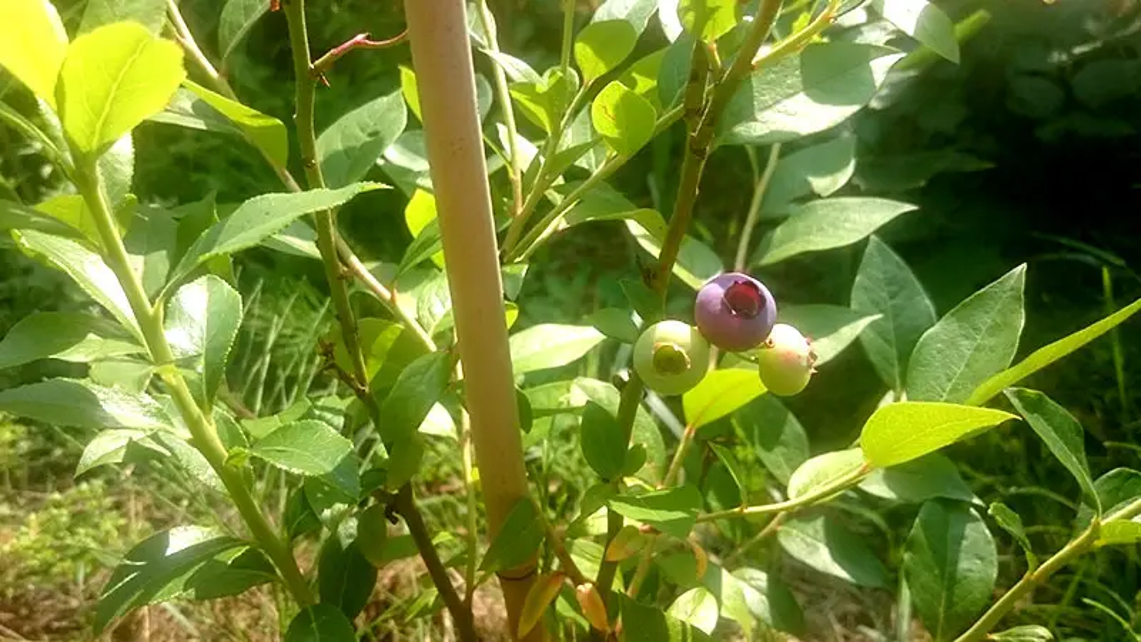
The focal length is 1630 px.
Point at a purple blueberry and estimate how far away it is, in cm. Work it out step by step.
Pixel: (735, 311)
Endpoints: (698, 293), (770, 331)
Span in pixels = sqrt((770 - 698)^2 + (331 - 293)^2) = 81 px
True span ≈ 1.6 cm
Distance = focal length * true span / span in pixels = 1630 * 1.6 / 81 = 32.2 cm
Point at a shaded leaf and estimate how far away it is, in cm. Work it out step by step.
Pixel: (806, 93)
Endpoints: (718, 131), (900, 53)
Span in pixels = sqrt((900 - 718)^2 + (131 - 53)^2) = 198 px
True span ≈ 3.9 cm
Distance = focal length * true span / span in pixels = 1630 * 3.9 / 198 = 32.1 cm
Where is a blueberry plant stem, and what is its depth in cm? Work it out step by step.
Pixel: (183, 391)
Endpoints: (76, 173), (303, 605)
Span in pixels = sqrt((303 - 76)^2 + (605 - 173)^2) = 488 px
True span ≈ 9.0 cm
Distance = focal length * true span / span in pixels = 1630 * 9.0 / 488 = 30.1 cm
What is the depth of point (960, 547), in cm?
35.9
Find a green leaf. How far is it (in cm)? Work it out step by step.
Pixel: (261, 221)
Endpoints: (174, 268), (375, 183)
Span in pixels = sqrt((375 - 174)^2 + (268 - 183)^2) = 218 px
True span ≈ 3.7 cm
Distance = focal length * true span / span in pixels = 1630 * 3.7 / 218 = 27.7 cm
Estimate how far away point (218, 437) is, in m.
0.32
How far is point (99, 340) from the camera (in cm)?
31.3
